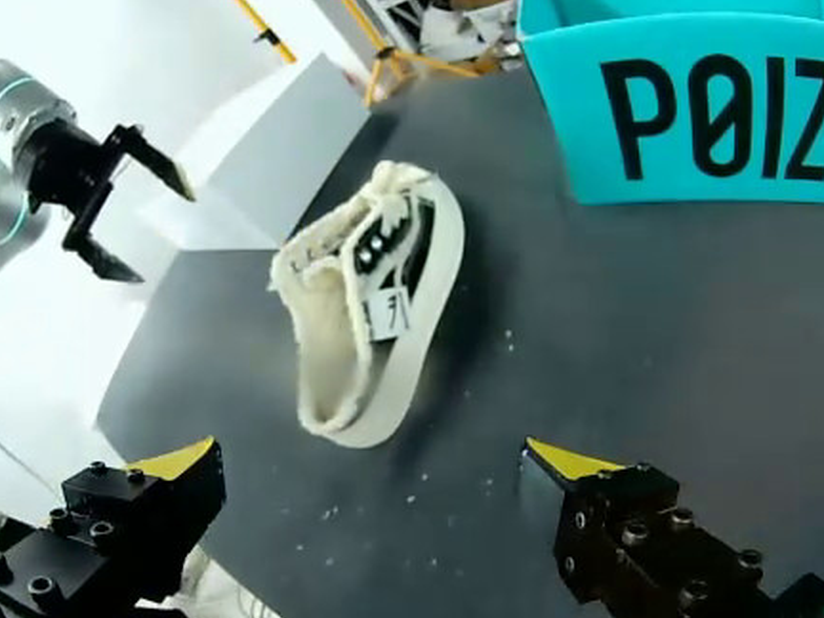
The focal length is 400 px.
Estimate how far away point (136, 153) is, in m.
0.304
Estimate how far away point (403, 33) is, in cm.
212.0
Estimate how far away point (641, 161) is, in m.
0.232
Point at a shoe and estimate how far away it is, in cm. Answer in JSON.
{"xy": [365, 275], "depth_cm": 27.3}
